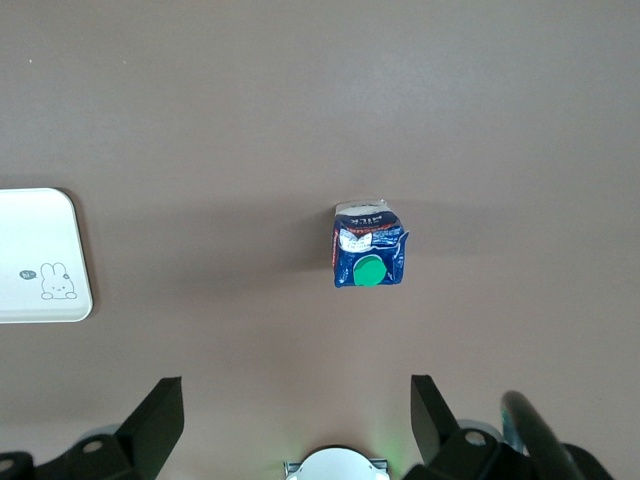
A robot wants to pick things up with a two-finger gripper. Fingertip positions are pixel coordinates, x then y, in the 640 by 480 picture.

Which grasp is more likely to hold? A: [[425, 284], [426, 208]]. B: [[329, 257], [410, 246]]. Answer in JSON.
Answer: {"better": "B", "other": "misses"}

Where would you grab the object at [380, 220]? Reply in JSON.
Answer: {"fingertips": [[327, 253], [411, 248]]}

